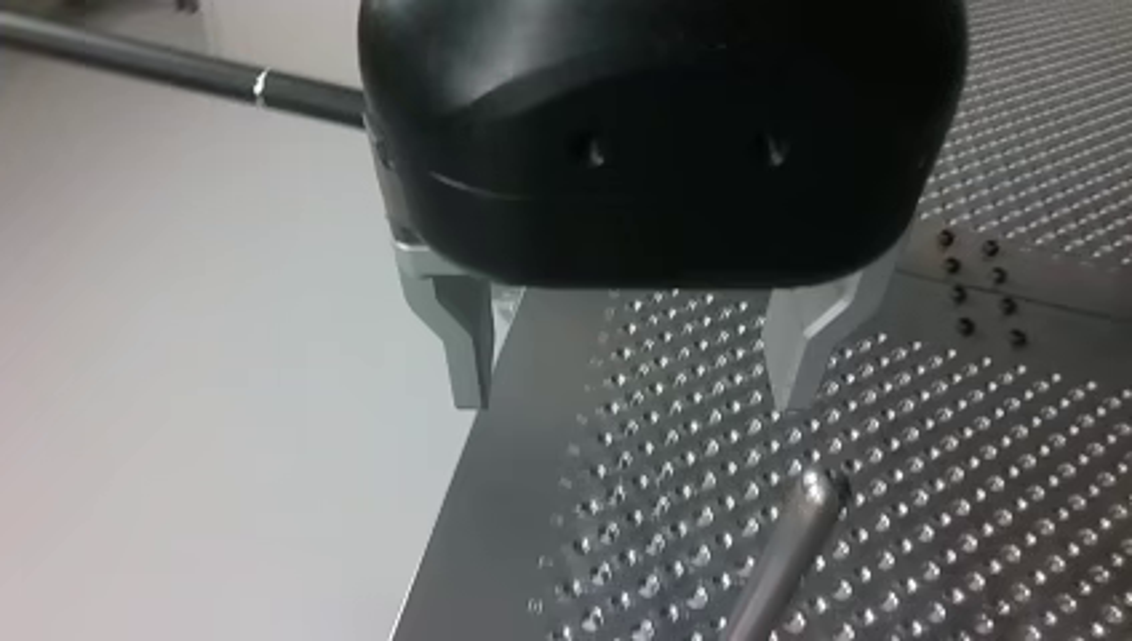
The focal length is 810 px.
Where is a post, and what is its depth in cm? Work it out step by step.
Position in the image: (786, 548)
Opposite edges: (766, 548), (807, 567)
Apparent size = sqrt((807 - 766)^2 + (567 - 548)^2) = 45 px
Physical size ≈ 1.0 cm
Depth = focal length * physical size / apparent size = 810 * 1.0 / 45 = 18.0 cm
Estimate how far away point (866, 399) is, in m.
0.433
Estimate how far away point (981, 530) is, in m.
0.377
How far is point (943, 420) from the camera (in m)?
0.424
